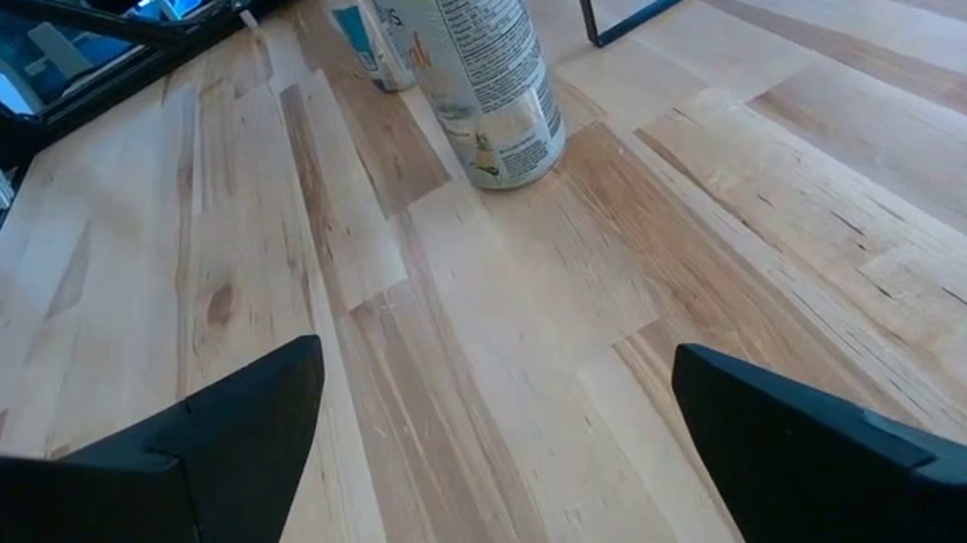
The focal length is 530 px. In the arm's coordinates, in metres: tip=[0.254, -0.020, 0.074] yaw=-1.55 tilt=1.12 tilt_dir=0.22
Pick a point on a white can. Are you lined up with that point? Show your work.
White can: at (460, 21)
Where the gripper would land if it went straight down: (595, 492)
Gap right in the picture: about -0.006 m
Gap up in the picture: about 0.146 m
Picture right, in the arm's axes = (cos(yaw), sin(yaw)) = (cos(-1.55), sin(-1.55)) = (0.021, -1.000)
Picture up, in the arm's axes = (-sin(yaw), cos(yaw)) = (1.000, 0.021)
Move = gap right * picture right + gap up * picture up = -0.006 * (0.021, -1.000) + 0.146 * (1.000, 0.021) = (0.146, 0.009) m
New position = tip + move = (0.254, -0.020) + (0.146, 0.009) = (0.400, -0.011) m
Distance to move = sqrt(0.146^2 + 0.009^2) = 0.146 m
Lined up (within 0.02 m)? 0.146 >= 0.02, so no
